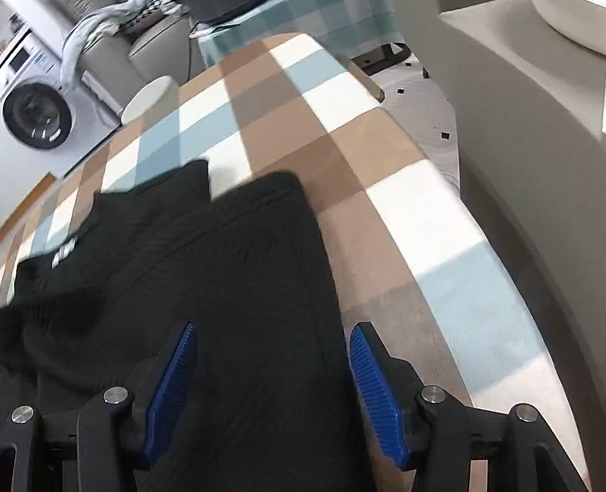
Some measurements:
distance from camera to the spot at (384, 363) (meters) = 0.092
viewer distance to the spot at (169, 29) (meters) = 1.355
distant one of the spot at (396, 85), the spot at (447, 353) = spot at (396, 85)
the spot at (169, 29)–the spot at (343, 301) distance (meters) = 1.791
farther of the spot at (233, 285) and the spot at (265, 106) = spot at (265, 106)
